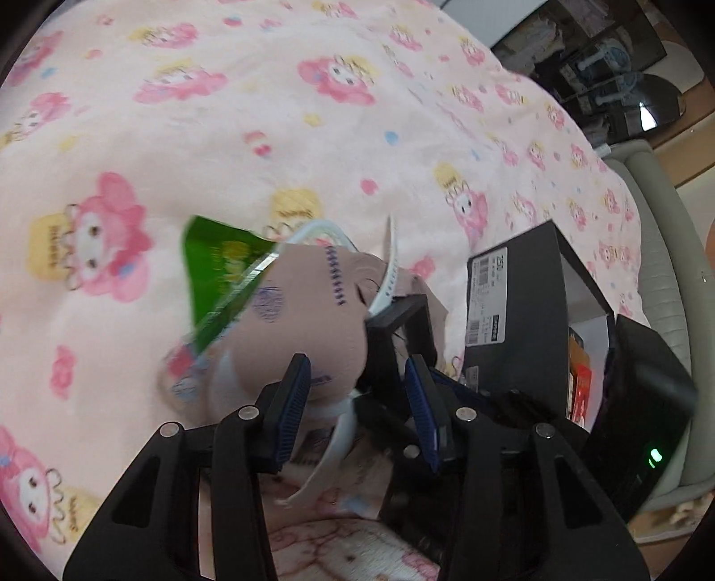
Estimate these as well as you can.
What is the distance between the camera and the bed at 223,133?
16.7 cm
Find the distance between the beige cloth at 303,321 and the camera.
13.2 cm
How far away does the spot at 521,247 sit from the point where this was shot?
23.0 cm
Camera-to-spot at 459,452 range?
6.2 cm
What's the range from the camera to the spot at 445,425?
7.2 cm
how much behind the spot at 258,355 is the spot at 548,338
4.7 cm
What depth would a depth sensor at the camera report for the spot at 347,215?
21.6 cm
